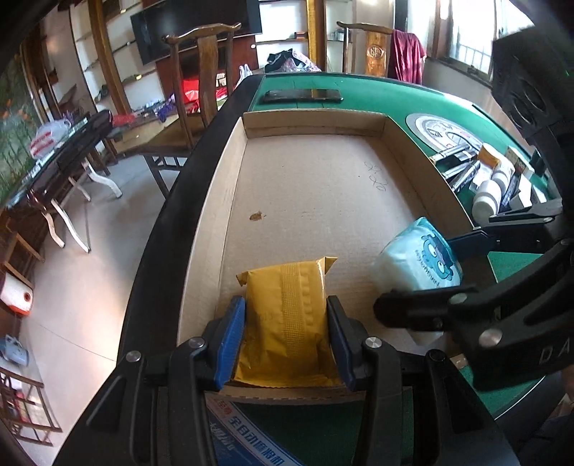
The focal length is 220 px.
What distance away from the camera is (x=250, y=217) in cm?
18.9

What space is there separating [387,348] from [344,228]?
117 millimetres

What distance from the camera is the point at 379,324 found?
12.5cm

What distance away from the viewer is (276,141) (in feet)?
0.857

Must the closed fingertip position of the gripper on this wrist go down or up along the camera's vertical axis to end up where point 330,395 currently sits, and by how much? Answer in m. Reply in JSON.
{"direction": "down", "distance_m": 0.031}

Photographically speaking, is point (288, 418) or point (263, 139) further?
point (263, 139)

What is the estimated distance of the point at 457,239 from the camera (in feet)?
0.362

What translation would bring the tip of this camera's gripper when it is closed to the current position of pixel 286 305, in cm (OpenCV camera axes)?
(0.1, -0.5, -3.0)

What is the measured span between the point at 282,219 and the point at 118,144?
2.606 meters

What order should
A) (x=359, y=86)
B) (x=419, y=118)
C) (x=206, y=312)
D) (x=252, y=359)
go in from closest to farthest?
1. (x=252, y=359)
2. (x=206, y=312)
3. (x=419, y=118)
4. (x=359, y=86)

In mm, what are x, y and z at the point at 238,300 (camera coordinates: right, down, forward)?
(-23, 29, 107)

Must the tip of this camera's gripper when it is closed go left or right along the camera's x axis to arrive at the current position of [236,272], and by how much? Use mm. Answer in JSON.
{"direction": "left", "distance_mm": 35}

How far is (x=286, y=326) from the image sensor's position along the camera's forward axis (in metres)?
0.096

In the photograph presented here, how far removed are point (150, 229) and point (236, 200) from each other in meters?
1.266

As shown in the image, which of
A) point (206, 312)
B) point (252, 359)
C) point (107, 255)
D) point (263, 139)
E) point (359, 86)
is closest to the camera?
point (252, 359)

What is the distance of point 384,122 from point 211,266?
0.904 feet

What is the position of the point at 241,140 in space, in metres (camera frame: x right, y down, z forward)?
(-0.053, -0.125, 0.246)

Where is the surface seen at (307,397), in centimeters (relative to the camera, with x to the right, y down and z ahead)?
(1.0, 6.6, 7.8)

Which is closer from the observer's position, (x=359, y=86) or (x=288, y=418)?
(x=288, y=418)

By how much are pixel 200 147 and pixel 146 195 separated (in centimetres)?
144.7

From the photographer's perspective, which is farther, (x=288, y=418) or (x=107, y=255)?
(x=107, y=255)

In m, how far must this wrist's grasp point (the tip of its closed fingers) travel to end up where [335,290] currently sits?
0.036

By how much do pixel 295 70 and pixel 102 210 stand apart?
1.953 meters

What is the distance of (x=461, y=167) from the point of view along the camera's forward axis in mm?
209

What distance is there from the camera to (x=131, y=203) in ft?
4.480

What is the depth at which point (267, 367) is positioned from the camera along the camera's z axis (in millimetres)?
89

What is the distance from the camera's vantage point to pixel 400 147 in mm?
219
